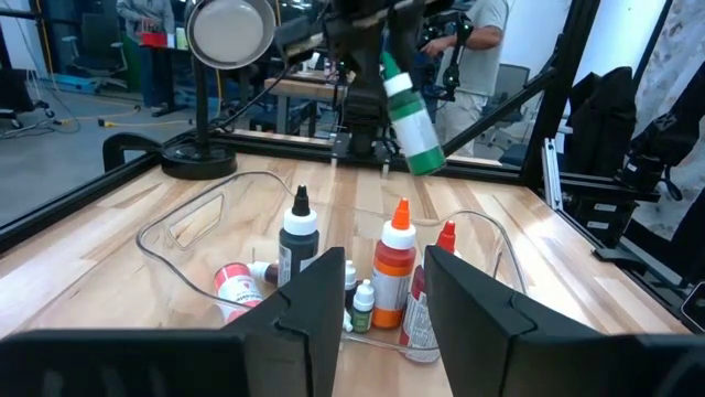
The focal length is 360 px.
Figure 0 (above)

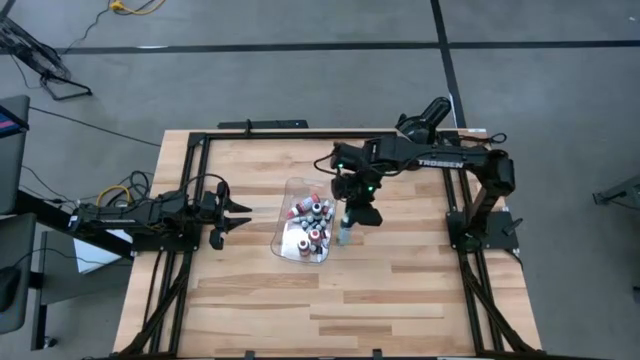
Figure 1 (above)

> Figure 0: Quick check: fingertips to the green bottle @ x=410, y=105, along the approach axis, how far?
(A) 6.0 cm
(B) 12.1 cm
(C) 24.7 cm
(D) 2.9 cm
(C)
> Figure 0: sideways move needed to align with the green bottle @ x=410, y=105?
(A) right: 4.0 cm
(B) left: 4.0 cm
(A)
